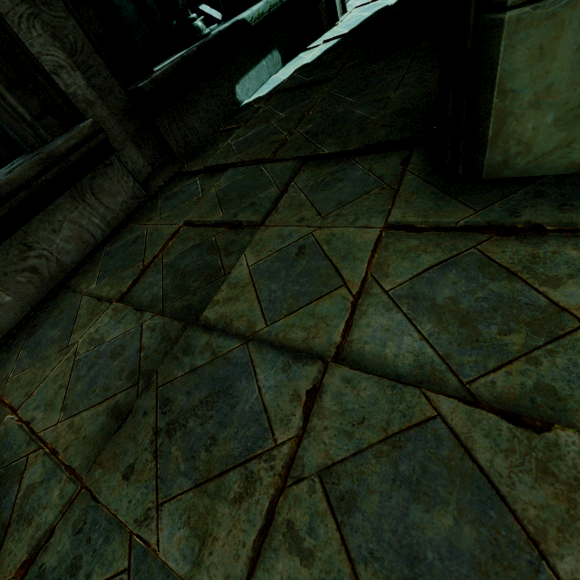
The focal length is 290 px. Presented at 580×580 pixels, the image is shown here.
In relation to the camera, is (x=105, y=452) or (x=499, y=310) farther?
(x=105, y=452)

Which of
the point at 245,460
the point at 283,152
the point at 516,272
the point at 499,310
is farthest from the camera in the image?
the point at 283,152

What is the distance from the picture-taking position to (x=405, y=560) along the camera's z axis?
732 mm

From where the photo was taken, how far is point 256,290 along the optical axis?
1536mm

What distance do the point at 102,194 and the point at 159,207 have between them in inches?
17.7

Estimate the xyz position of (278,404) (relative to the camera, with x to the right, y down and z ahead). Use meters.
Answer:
(-0.04, 0.43, 1.08)

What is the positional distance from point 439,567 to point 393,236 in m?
1.23

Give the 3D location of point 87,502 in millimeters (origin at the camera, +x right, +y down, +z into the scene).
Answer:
(-791, 829, 1132)

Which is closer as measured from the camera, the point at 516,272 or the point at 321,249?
the point at 516,272

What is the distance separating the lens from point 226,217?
2125 millimetres

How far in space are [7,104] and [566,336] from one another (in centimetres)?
345

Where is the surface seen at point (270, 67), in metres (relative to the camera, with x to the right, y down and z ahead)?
(-0.28, -3.16, 4.12)

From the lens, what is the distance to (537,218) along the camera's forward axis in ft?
3.92

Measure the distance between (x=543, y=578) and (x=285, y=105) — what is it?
3751 millimetres

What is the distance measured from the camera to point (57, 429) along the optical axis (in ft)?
4.68

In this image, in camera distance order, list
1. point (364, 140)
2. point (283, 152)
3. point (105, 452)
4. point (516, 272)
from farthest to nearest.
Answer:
1. point (283, 152)
2. point (364, 140)
3. point (105, 452)
4. point (516, 272)

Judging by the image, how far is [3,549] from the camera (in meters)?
1.12

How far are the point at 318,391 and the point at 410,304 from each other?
524 mm

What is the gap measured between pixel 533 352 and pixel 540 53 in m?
1.06

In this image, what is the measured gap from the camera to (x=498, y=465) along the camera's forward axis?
78cm

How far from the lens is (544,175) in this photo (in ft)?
4.35

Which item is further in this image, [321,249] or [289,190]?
[289,190]

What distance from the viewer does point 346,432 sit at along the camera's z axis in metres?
0.96
